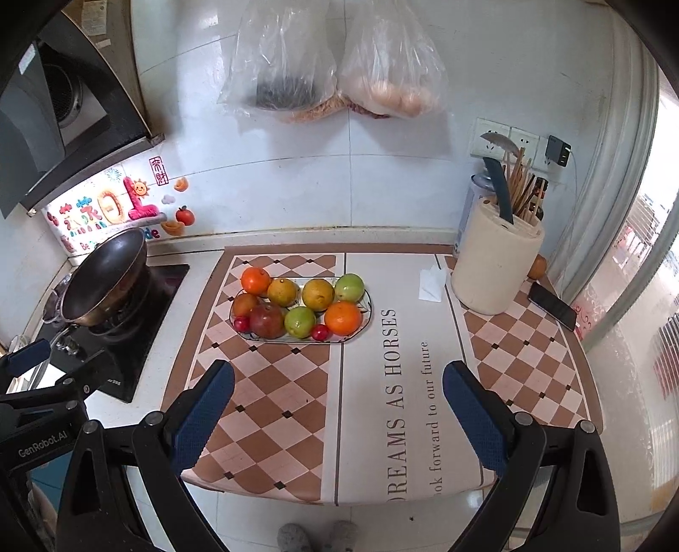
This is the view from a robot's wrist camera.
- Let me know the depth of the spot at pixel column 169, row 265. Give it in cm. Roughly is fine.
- Somewhere near 65 centimeters.
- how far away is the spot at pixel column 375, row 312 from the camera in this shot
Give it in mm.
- 514 millimeters from the camera.
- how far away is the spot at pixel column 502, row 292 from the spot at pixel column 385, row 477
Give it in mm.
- Roughly 392 millimeters in a straight line.
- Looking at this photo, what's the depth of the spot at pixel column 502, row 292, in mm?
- Roughly 442 millimeters.
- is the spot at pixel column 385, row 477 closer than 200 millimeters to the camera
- no
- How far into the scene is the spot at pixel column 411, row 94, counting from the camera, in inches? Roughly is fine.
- The spot at pixel column 411, row 94 sits about 12 inches away.
